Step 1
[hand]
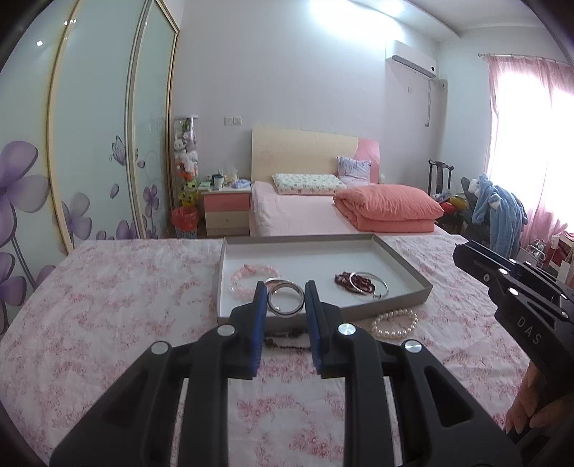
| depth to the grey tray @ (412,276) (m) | 0.34 |
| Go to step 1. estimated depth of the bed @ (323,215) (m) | 1.52 |
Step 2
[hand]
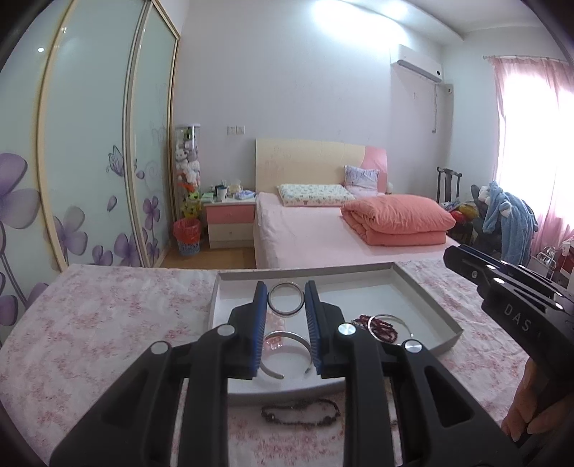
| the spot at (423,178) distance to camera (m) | 2.51 |
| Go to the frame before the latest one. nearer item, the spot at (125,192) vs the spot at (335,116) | spot at (125,192) |
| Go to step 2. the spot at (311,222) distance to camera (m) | 1.51 |
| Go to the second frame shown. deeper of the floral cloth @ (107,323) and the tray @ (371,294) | tray |
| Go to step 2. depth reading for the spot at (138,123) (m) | 1.17 |
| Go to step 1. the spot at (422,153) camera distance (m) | 2.51 |
